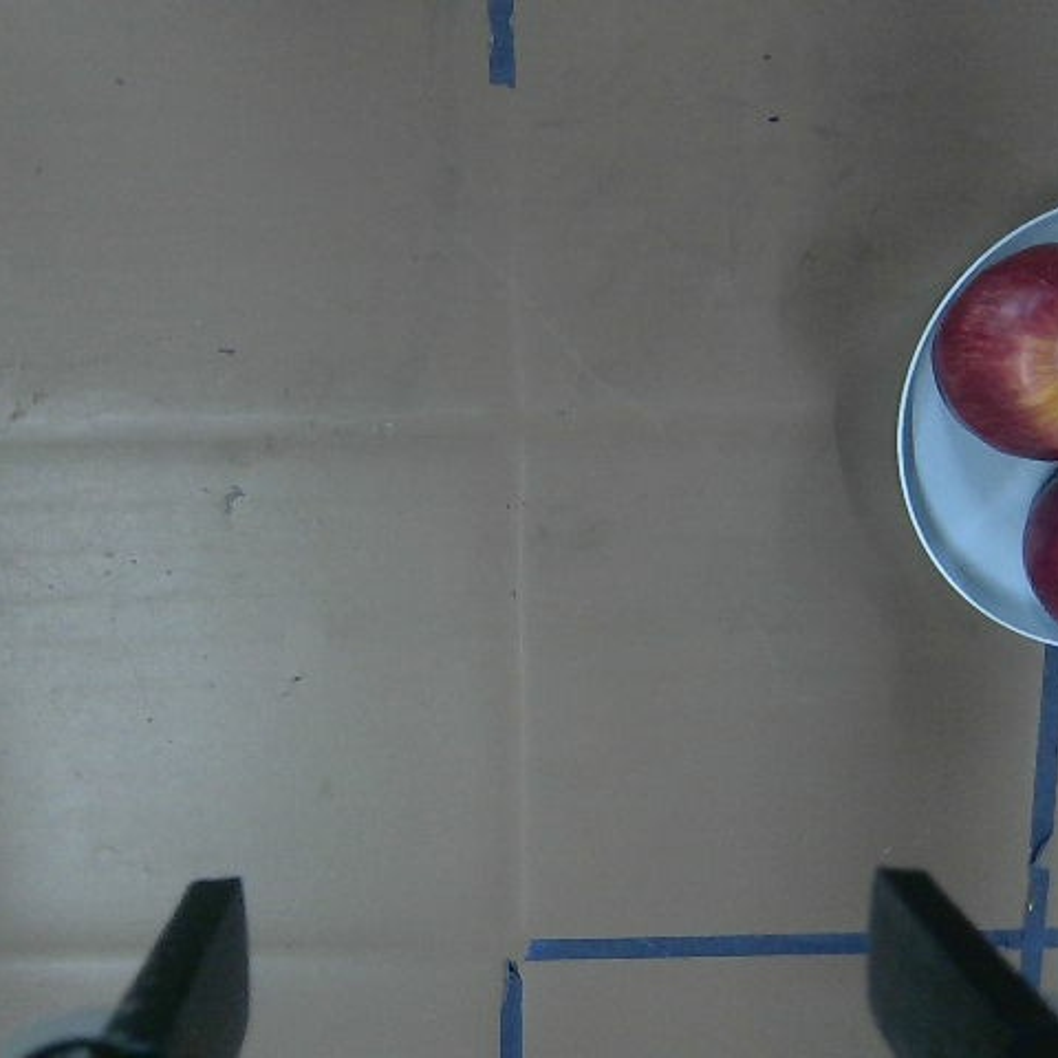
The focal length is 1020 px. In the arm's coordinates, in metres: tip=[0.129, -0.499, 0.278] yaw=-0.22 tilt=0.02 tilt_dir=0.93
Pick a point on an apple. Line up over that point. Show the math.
Apple: at (1056, 342)
Where the gripper would land: (504, 613)
Gap right in the image ≈ 0.191 m
Gap up in the image ≈ 0.102 m
Image right, in the arm's axes = (cos(yaw), sin(yaw)) = (cos(-0.22), sin(-0.22)) = (0.976, -0.218)
Image up, in the arm's axes = (-sin(yaw), cos(yaw)) = (0.218, 0.976)
Move = gap right * image right + gap up * image up = 0.191 * (0.976, -0.218) + 0.102 * (0.218, 0.976) = (0.209, 0.058) m
Goal = tip + move = (0.129, -0.499) + (0.209, 0.058) = (0.338, -0.441) m
Length of the move = sqrt(0.209^2 + 0.058^2) = 0.217 m
Lined up before the move (within 0.02 m)? 0.217 >= 0.02, so no
